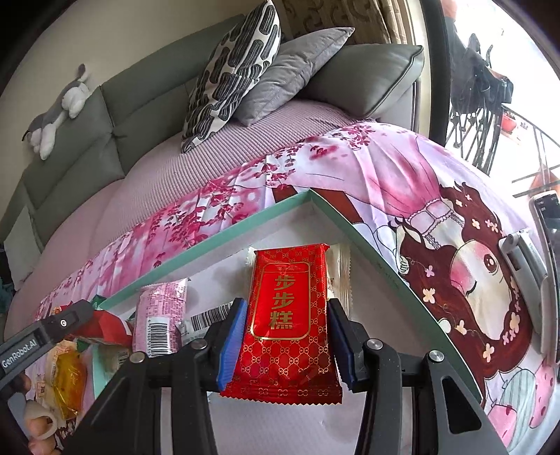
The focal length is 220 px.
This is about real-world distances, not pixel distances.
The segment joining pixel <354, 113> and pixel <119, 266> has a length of 53.6 centimetres.
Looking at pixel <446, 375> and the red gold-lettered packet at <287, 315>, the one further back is the red gold-lettered packet at <287, 315>.
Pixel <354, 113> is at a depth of 38.9 centimetres.
